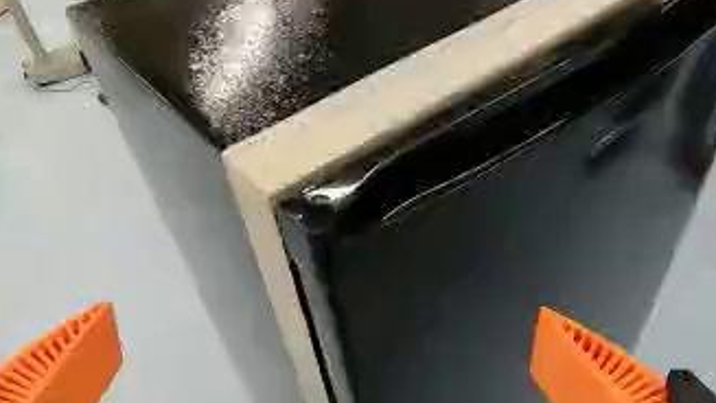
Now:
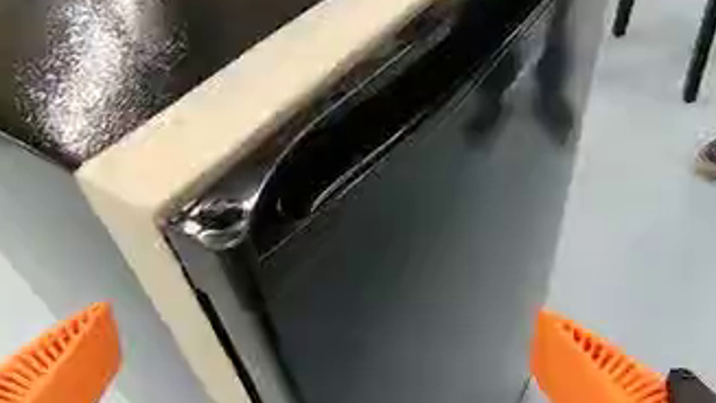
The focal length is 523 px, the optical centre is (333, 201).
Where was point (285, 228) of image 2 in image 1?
[367, 226]
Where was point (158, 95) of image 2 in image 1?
[295, 98]
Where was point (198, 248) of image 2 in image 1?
[295, 229]
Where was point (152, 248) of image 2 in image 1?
[264, 221]
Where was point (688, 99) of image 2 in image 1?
out of view
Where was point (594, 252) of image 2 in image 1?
[709, 315]
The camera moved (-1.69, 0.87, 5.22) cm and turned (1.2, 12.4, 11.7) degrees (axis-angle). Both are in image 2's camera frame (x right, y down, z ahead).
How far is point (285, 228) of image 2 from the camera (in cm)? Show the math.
Match in image 1: (367, 226)
Lens distortion: small
With the camera's turn undone = (367, 226) rotated by (-1.2, -12.4, -11.7) degrees = (259, 241)
Shift in x = 259 - 285 = -26 px
Pixels from centre = 259 - 333 = -74 px
Depth = (focal length * move right - pixels from centre * move ahead) / shift = (523 * (-1.69) - (-74) * 5.22) / (-26) = (-883.87 - (-386.28)) / (-26) = -497.59 / (-26) = 19.1 cm
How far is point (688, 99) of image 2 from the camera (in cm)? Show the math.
Match in image 1: out of view, so can't triangulate
Depth ≈ 149.4 cm
